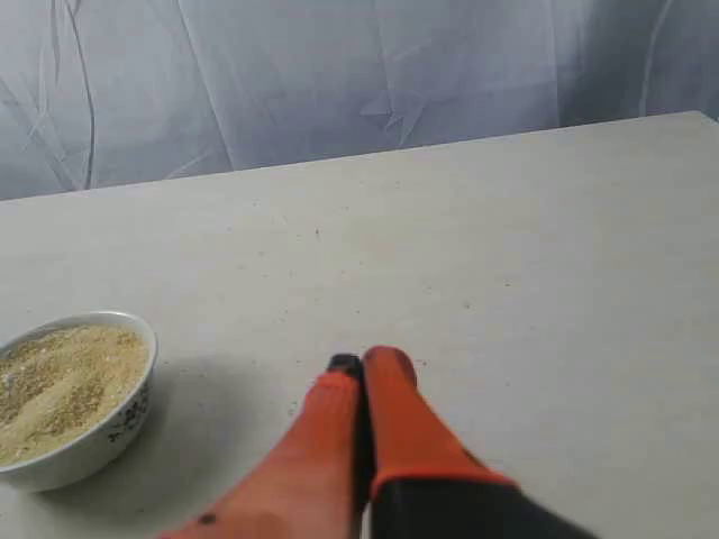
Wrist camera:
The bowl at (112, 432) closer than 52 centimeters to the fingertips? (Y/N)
Y

